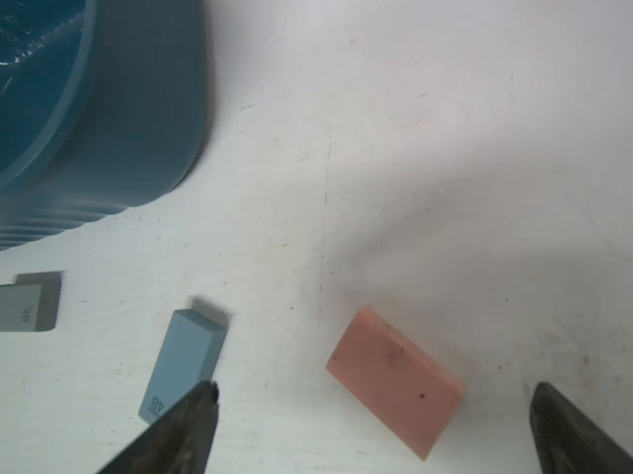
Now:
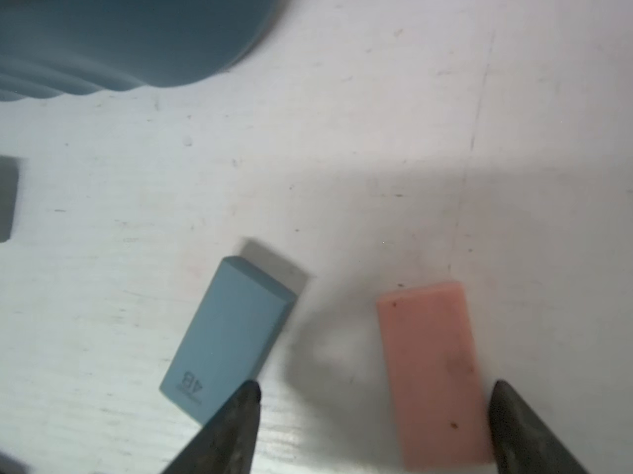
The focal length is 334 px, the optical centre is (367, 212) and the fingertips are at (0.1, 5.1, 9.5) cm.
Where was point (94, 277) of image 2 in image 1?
[103, 343]
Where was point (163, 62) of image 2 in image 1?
[135, 189]
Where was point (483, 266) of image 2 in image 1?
[343, 283]
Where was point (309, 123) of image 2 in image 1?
[228, 210]
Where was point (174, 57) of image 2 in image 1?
[141, 184]
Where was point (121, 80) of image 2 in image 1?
[114, 207]
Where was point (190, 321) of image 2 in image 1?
[156, 360]
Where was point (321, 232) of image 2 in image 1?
[239, 281]
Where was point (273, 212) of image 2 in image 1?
[209, 274]
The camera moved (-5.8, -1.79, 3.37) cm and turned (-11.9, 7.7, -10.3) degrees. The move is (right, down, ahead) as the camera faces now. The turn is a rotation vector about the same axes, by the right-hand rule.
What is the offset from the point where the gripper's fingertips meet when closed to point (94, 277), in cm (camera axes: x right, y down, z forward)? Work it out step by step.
In image 1: (103, 343)
Lens distortion: small
Without the rotation = (103, 343) rotated by (11.9, -7.7, 10.3) degrees = (21, 224)
Shift in x = 21 - 94 = -73 px
Pixels from centre = 21 - 367 = -346 px
Depth = (focal length × move right - pixels from centre × move ahead) / shift = (334 × (-5.8) - (-346) × 3.37) / (-73) = (-1937.2 - (-1166.02)) / (-73) = -771.18 / (-73) = 10.6 cm
Right of the camera = (x - centre x) × depth / focal length = (94 - 367) × 10.6 / 334 = -8.7 cm
Down from the camera = (y - centre y) × depth / focal length = (277 - 212) × 10.6 / 334 = 2.1 cm
From the fingertips = (right, down, depth) - fingertips = (-8.7, 2.1, 10.6) - (0.1, 5.1, 9.5) = (-8.8, -3.0, 1.1) cm
Is that point where the fingertips would close? no
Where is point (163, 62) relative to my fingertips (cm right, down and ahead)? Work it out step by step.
In image 1: (135, 189)
Lens distortion: small
Without the rotation = (135, 189) rotated by (11.9, -7.7, 10.3) degrees = (62, 57)
Shift in x = 62 - 163 = -101 px
Pixels from centre = 62 - 367 = -305 px
Depth = (focal length × move right - pixels from centre × move ahead) / shift = (334 × (-5.8) - (-305) × 3.37) / (-101) = (-1937.2 - (-1027.85)) / (-101) = -909.35 / (-101) = 9.0 cm
Right of the camera ≈ -5.5 cm
Down from the camera ≈ -3.8 cm
From the fingertips = (right, down, depth) - fingertips = (-5.5, -3.8, 9.0) - (0.1, 5.1, 9.5) = (-5.6, -8.9, -0.5) cm
Is that point where the fingertips would close? no
